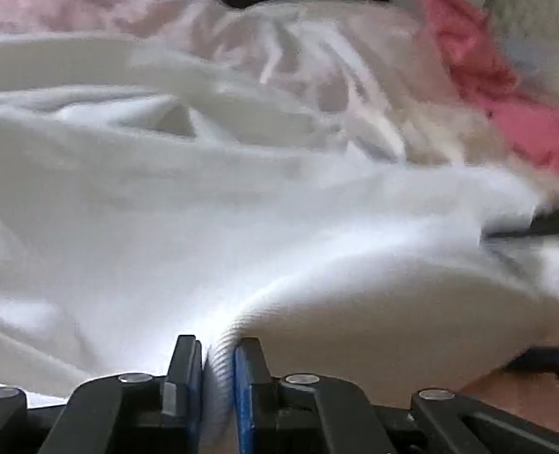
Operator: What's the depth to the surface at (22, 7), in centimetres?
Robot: 55.7
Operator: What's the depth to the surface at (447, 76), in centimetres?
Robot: 100.4
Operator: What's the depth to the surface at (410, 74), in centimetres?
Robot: 92.2
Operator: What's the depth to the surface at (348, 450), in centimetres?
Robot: 8.0
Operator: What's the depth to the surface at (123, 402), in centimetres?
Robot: 9.2
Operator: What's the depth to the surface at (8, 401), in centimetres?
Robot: 8.6
